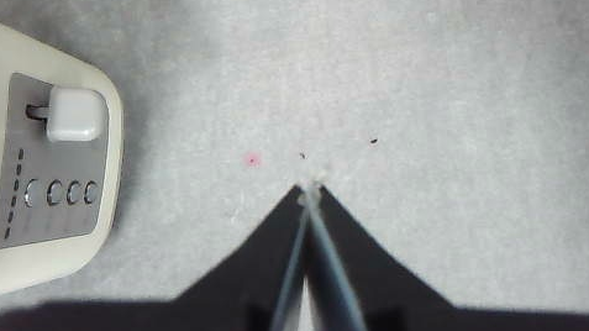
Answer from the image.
Query: Is the button at x=57, y=189 still farther away than 10 centimetres along the line the tool tip is pointing?
Result: yes
Query: Is the target, the button at x=57, y=189, left or right of where the fingers are?
Result: left
